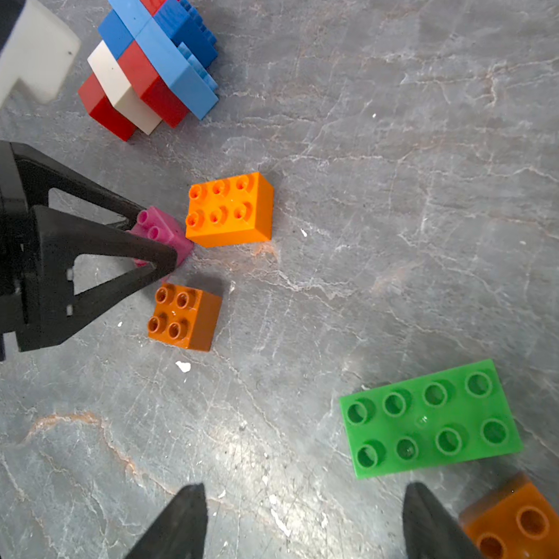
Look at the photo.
With +z pointing forward from the camera, does the pink brick at x=168, y=233 have the greater z coordinate compared with the green brick at x=430, y=420?
Yes
If a photographer sorted just the green brick at x=430, y=420 and the pink brick at x=168, y=233 into near and far layers, would the green brick at x=430, y=420 go in the background or the foreground?
The foreground
If the orange brick at x=230, y=210 and the green brick at x=430, y=420 swapped places, on which side of the green brick at x=430, y=420 would the orange brick at x=230, y=210 then be in the image, left or right?
Right
Seen from the reverse side of a transparent slide of this photo, which side of the orange brick at x=230, y=210 is the green brick at x=430, y=420 on: right or left?
Left
